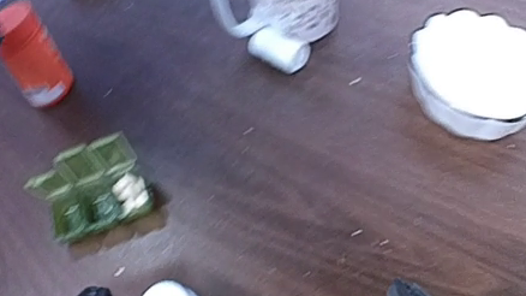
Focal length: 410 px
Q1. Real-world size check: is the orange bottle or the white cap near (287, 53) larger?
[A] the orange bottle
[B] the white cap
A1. [A] the orange bottle

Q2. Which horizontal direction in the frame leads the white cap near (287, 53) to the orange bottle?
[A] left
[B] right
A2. [A] left

